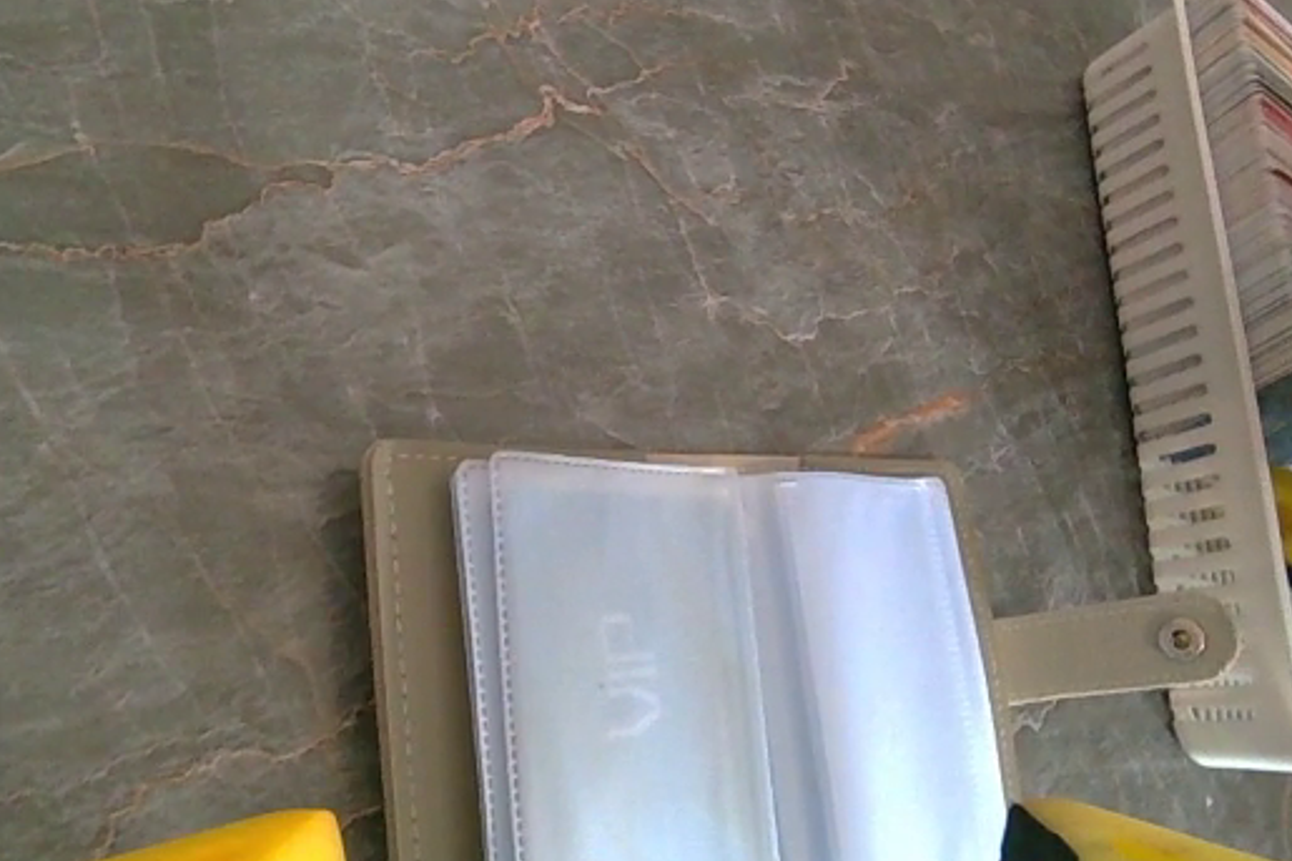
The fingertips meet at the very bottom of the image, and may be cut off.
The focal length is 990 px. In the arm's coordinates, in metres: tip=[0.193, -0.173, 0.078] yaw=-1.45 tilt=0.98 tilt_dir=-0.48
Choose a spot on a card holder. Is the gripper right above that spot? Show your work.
Card holder: at (743, 769)
Where the gripper would land: (384, 836)
Gap right in the picture ~ 0.065 m
Gap up in the picture ~ 0.010 m
Picture right, in the arm's axes = (cos(yaw), sin(yaw)) = (cos(-1.45), sin(-1.45)) = (0.121, -0.993)
Picture up, in the arm's axes = (-sin(yaw), cos(yaw)) = (0.993, 0.121)
Move = gap right * picture right + gap up * picture up = 0.065 * (0.121, -0.993) + 0.010 * (0.993, 0.121) = (0.018, -0.063) m
New position = tip + move = (0.193, -0.173) + (0.018, -0.063) = (0.211, -0.236) m
Distance to move = sqrt(0.018**2 + (-0.063)**2) = 0.066 m
Lined up (within 0.02 m)? 0.066 >= 0.02, so no
